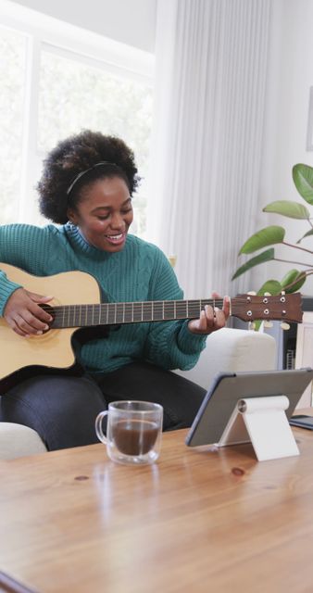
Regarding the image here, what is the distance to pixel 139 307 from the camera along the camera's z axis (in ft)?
5.93

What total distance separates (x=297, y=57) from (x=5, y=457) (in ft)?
11.0

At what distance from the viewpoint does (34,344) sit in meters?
1.81

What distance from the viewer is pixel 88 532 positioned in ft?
2.66

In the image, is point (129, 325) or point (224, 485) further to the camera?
point (129, 325)

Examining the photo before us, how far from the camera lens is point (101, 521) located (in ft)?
2.79

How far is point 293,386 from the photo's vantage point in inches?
50.8

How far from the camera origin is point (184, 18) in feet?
11.6

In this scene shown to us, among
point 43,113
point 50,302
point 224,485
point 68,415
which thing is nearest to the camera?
point 224,485

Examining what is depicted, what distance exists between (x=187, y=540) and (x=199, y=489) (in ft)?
0.66

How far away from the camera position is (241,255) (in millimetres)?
4074

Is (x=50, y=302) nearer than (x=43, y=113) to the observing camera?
Yes

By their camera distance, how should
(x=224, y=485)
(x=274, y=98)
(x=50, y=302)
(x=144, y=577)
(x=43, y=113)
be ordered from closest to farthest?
(x=144, y=577) < (x=224, y=485) < (x=50, y=302) < (x=43, y=113) < (x=274, y=98)

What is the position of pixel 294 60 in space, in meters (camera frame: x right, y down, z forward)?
(0.78, -1.33, 4.15)

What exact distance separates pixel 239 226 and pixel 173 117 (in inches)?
31.4

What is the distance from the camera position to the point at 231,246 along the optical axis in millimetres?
4000

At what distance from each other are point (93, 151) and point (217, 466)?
1162 millimetres

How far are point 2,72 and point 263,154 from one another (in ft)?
5.30

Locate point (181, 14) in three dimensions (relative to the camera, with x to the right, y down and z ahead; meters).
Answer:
(0.12, -1.36, 3.52)

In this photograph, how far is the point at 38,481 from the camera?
0.99m

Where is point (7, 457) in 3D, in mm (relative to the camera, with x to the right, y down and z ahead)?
(-292, 316, 1439)

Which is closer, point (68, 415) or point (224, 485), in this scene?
point (224, 485)

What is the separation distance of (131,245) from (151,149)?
156 centimetres
